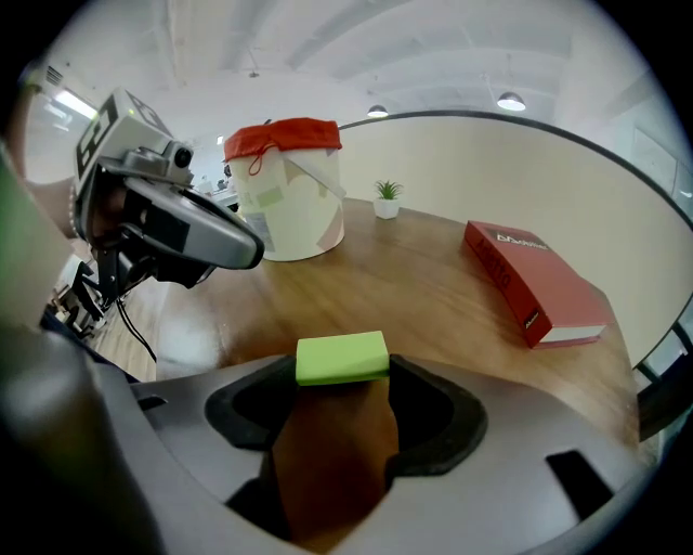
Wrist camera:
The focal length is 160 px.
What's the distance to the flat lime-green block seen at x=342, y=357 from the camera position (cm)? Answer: It's 9.4 centimeters away.
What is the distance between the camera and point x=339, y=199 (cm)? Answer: Roughly 25.5 centimeters from the viewpoint.
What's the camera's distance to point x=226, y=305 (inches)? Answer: Maybe 7.1 inches.
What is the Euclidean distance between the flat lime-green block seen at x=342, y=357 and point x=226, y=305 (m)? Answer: Best guess: 0.173 meters.
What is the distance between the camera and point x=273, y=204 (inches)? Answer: Maybe 7.8 inches.
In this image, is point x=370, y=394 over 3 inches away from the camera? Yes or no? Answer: Yes.
